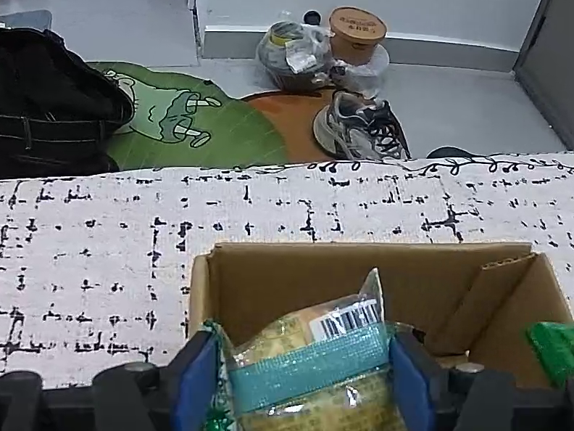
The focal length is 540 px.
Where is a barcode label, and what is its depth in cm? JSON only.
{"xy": [344, 321], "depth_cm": 14.7}
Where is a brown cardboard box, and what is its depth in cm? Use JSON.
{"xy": [473, 298], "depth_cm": 25.0}
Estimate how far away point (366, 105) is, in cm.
102.3
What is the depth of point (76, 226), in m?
0.319
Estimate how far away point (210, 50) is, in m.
1.295
